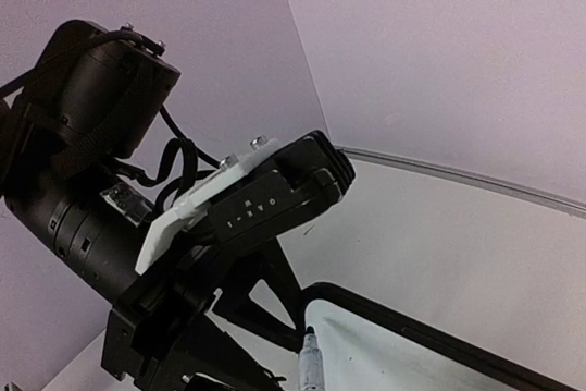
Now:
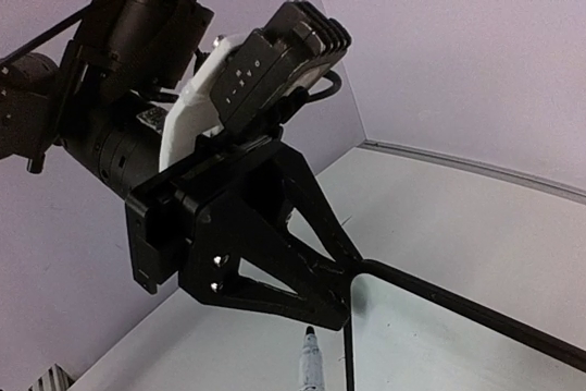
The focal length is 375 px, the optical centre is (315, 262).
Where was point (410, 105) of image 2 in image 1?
[378, 108]
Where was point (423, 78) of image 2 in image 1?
[392, 81]
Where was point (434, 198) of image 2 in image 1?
[402, 206]
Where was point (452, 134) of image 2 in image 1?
[422, 139]
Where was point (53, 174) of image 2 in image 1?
hidden
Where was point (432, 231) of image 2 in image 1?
[400, 241]
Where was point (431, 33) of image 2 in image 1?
[401, 34]
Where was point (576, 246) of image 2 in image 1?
[553, 256]
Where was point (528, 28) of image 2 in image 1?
[505, 30]
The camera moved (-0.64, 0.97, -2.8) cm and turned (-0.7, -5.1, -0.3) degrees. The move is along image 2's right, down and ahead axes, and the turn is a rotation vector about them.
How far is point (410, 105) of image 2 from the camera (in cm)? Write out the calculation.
In image 1: (378, 108)
Lens distortion: too large to triangulate
Estimated depth ≈ 62.7 cm
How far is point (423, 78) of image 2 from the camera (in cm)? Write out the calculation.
In image 1: (392, 81)
Lens distortion: too large to triangulate
Estimated depth ≈ 56.5 cm
